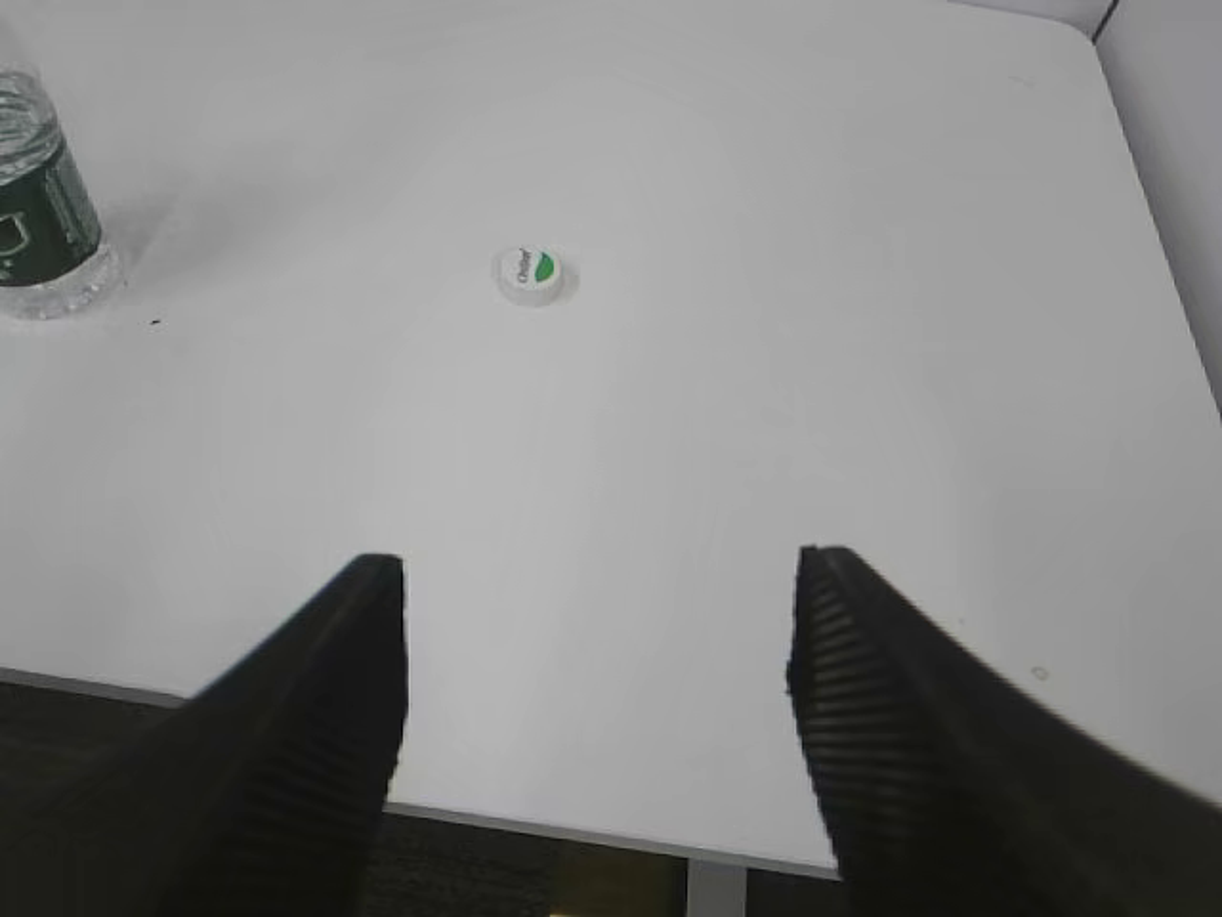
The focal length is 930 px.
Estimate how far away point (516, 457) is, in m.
0.402
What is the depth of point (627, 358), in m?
0.440
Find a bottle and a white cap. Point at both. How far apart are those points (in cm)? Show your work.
Bottle: at (62, 266), depth ≈ 40.1 cm
White cap: at (527, 272), depth ≈ 45.1 cm
Gap across the image ≈ 19.3 cm
Depth gap = 45.1 - 40.1 = 5.0 cm
Straight-line distance = sqrt(gap across the image^2 + depth gap^2) = sqrt(19.3^2 + 5.0^2) = 19.9 cm
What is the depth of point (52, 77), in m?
0.505
